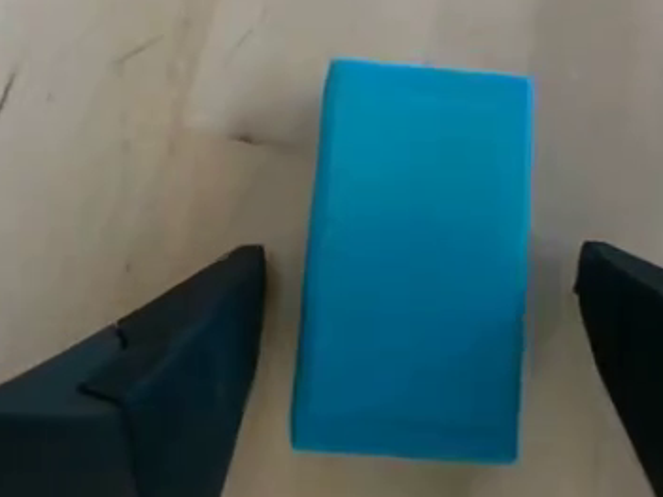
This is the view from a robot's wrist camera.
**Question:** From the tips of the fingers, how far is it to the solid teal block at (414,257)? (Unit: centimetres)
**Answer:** 1.5 centimetres

